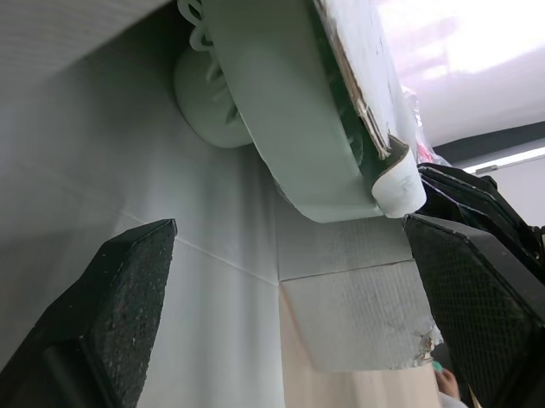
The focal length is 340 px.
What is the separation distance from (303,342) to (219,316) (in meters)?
0.081

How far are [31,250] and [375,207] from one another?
0.086 metres

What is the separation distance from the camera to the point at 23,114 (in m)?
0.083

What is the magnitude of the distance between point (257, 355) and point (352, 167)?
0.338ft

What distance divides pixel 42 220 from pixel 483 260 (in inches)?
3.85

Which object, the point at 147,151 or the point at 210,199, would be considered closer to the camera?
the point at 147,151

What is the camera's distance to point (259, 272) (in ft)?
0.553

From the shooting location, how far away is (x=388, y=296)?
16.6cm

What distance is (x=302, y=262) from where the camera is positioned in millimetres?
182

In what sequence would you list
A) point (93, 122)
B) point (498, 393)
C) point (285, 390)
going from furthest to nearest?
point (285, 390)
point (93, 122)
point (498, 393)

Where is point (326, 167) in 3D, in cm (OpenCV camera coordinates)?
(1.4, -0.9, 8.7)

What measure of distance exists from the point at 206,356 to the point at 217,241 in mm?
45

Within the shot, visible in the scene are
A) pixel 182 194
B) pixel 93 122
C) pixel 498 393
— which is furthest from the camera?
pixel 182 194

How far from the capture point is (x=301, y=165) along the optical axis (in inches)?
3.48

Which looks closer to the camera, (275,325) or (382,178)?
(382,178)

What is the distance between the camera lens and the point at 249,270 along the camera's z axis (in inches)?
6.33

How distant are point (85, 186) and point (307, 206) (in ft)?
0.206

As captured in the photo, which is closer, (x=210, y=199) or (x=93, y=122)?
(x=93, y=122)

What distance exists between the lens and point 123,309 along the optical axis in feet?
0.211

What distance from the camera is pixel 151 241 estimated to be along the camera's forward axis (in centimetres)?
8.3

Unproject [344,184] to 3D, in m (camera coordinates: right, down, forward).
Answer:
(0.019, -0.005, 0.091)

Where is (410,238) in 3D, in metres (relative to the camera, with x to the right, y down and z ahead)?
(0.039, 0.010, 0.096)

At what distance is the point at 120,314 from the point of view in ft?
0.208
